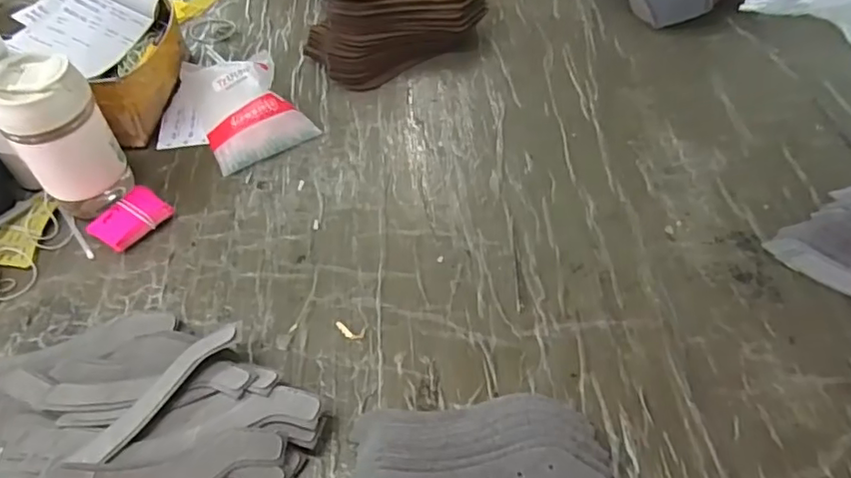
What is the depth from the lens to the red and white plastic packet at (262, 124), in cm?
67.4
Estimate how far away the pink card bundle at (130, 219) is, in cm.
58.1
